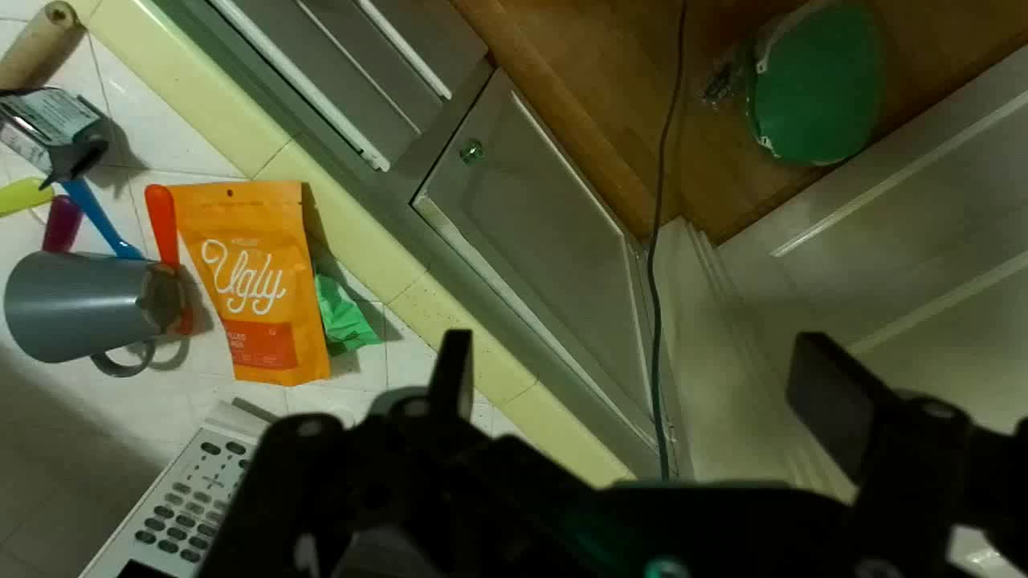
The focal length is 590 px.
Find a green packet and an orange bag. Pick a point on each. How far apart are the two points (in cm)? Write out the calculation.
Green packet: pixel (348, 330), depth ≈ 51.3 cm
Orange bag: pixel (241, 217), depth ≈ 49.2 cm
Gap in the image plane ≈ 12.6 cm
Depth gap = 51.3 − 49.2 = 2.1 cm
Total distance = √(gap in the image plane² + depth gap²) = √(12.6² + 2.1²) = 12.8 cm
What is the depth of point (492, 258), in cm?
64.1
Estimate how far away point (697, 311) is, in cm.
115.5
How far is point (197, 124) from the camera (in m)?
0.47
